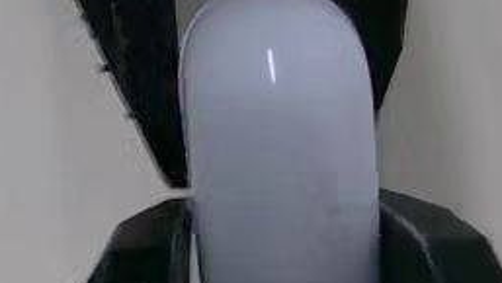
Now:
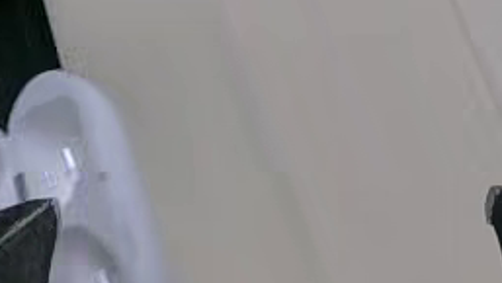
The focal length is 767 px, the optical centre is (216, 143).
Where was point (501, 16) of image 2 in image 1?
out of view
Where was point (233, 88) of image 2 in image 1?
out of view
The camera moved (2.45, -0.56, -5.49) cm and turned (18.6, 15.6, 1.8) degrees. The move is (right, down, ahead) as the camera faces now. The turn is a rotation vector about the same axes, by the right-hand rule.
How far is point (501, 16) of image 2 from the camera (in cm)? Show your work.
In image 1: out of view, so can't triangulate
Estimated depth ≈ 38.0 cm
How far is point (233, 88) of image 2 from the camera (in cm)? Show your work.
In image 1: out of view, so can't triangulate
Estimated depth ≈ 30.9 cm
